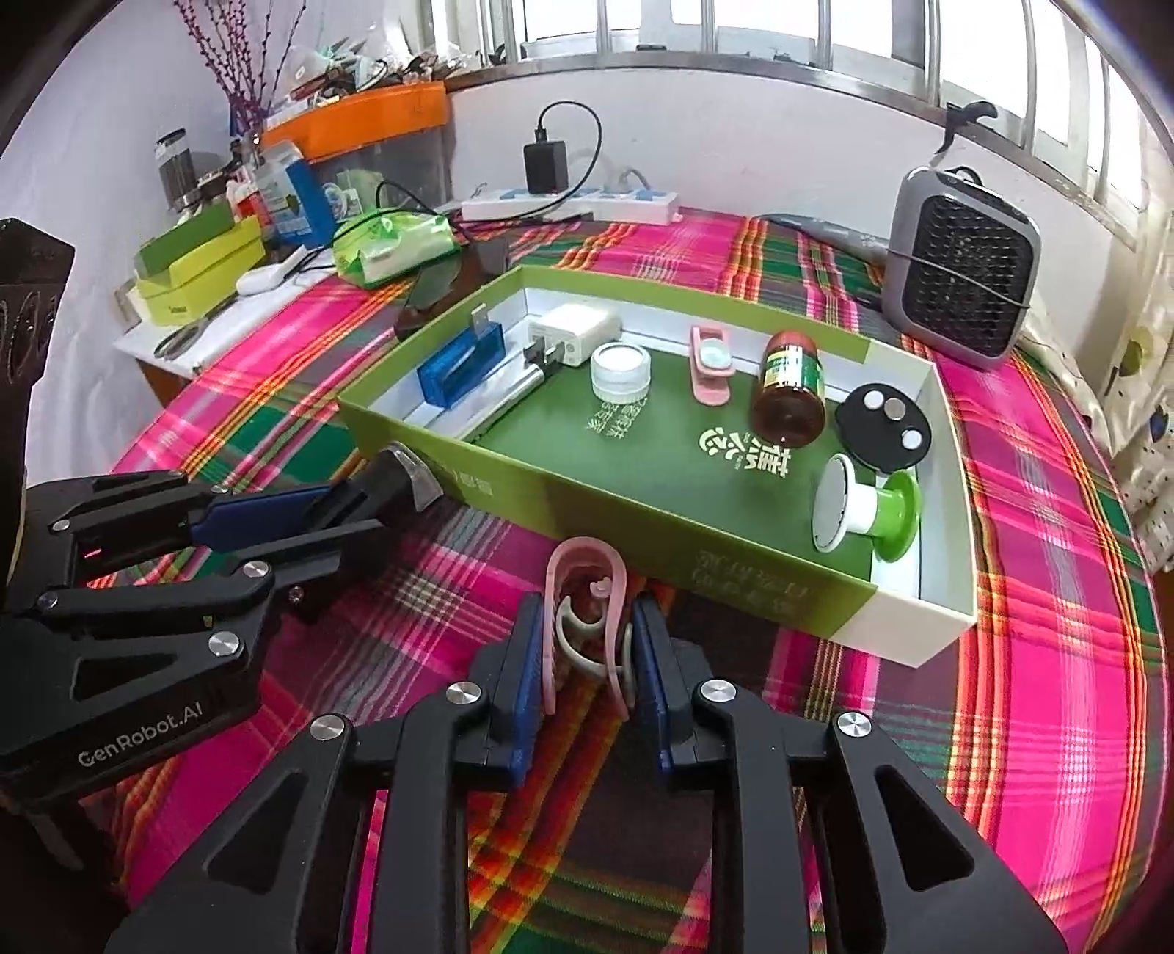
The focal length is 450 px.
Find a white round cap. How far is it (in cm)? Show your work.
Location: (621, 369)
Opposite edges: (591, 373), (650, 373)
Span in pixels = 650 - 591 = 59 px
Physical span ≈ 2.6 cm
Distance = focal length * physical span / span in pixels = 450 * 2.6 / 59 = 19.8 cm
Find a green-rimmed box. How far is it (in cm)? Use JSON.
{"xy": [902, 610], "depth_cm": 9.8}
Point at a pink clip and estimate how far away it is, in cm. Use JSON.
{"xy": [711, 389], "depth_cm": 20.5}
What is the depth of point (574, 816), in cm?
9.8
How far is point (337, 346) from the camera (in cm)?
27.4
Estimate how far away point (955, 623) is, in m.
0.09
